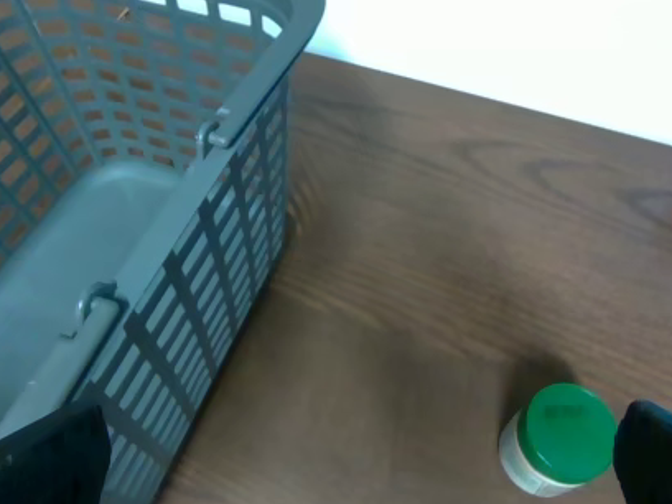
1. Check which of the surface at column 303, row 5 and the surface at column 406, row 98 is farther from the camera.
The surface at column 406, row 98 is further away.
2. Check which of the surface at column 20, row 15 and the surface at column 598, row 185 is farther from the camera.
The surface at column 598, row 185 is further away.
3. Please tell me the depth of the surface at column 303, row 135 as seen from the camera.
It's 25.1 inches away.
